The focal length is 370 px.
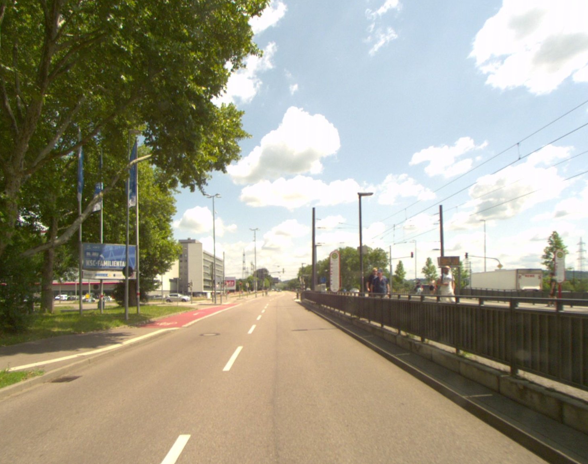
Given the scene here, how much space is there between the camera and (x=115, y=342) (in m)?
11.0

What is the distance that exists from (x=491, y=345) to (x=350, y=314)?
947 centimetres

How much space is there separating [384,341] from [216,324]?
10.4 meters

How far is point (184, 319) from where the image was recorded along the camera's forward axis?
808 inches

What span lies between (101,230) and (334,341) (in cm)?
2219

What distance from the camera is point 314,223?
34488 mm

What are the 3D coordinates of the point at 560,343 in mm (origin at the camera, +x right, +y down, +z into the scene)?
(2613, 1120, 3734)

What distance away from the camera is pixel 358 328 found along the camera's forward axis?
12.3 metres

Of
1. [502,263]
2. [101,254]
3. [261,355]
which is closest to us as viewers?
[261,355]

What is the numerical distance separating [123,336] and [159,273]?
28671 mm

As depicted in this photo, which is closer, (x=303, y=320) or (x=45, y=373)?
(x=45, y=373)

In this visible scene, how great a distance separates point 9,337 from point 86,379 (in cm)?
652

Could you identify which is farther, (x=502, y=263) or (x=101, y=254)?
(x=502, y=263)

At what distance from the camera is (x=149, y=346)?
35.7 ft

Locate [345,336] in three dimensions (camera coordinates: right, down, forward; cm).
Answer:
(161, 338, 1158)

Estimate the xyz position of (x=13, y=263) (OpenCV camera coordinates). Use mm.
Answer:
(-9001, 974, 10956)

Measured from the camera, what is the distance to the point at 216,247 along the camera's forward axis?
47475mm

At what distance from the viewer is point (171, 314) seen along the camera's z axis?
2358 centimetres

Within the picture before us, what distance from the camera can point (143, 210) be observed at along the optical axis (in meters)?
30.5

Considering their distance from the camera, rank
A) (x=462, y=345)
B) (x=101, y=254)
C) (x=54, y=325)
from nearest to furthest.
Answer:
(x=462, y=345)
(x=54, y=325)
(x=101, y=254)

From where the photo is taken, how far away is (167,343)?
11323 millimetres

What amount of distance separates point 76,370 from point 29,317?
6.05 m

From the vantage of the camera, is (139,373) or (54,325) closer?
(139,373)
